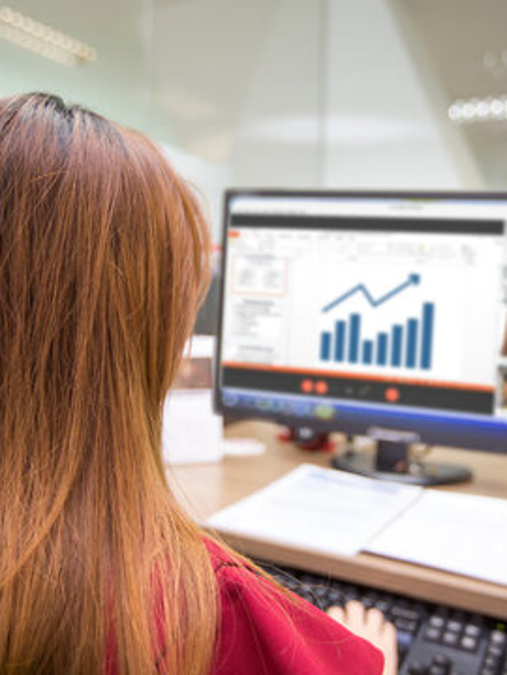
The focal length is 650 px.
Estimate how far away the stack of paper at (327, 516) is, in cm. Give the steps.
Opposite edges: (206, 523), (421, 489)
Physical size ≈ 31.1 cm
Size in the image = √((421 - 206)² + (523 - 489)²) = 218 px
Depth = focal length × physical size / size in the image = 650 × 31.1 / 218 = 92.7 cm
